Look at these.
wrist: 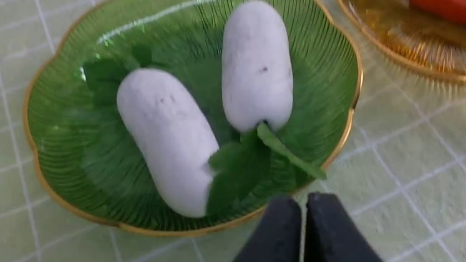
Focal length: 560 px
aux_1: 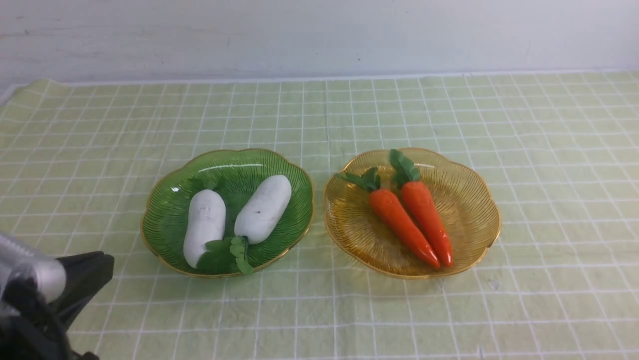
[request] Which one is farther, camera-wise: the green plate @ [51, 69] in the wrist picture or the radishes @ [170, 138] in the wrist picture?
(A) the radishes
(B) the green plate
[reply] (B) the green plate
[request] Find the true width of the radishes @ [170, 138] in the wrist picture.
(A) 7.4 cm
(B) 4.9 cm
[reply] (B) 4.9 cm
